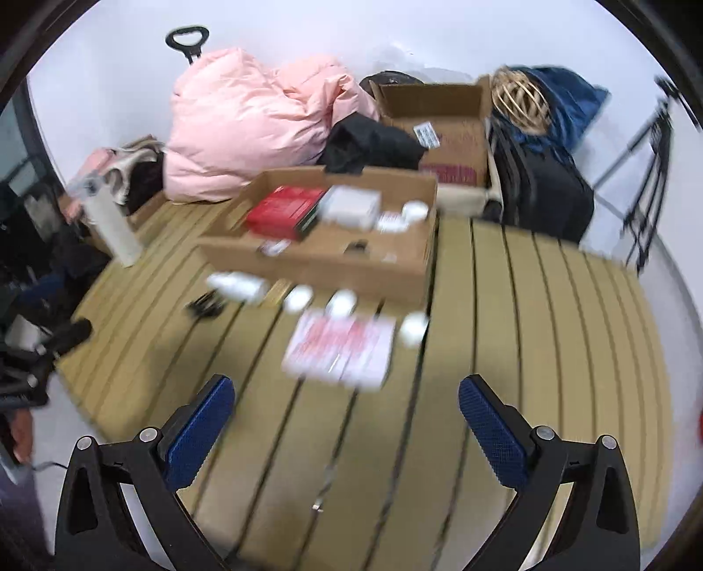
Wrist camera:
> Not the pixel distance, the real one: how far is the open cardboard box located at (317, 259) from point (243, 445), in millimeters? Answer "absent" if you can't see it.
208
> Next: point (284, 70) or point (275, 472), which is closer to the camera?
point (275, 472)
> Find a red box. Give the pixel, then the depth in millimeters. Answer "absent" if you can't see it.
(286, 211), 390 mm
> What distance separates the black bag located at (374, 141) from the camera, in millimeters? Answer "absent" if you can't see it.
391
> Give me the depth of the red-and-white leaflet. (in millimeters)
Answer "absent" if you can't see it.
268
